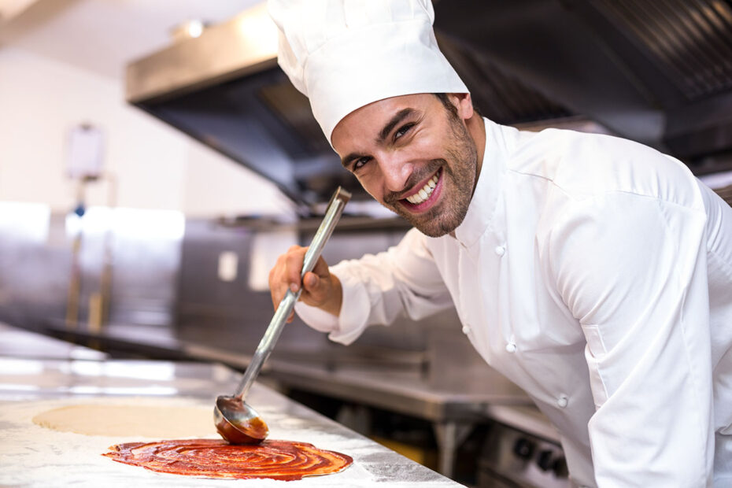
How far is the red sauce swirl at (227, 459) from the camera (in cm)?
102.6
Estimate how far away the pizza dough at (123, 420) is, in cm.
125.2
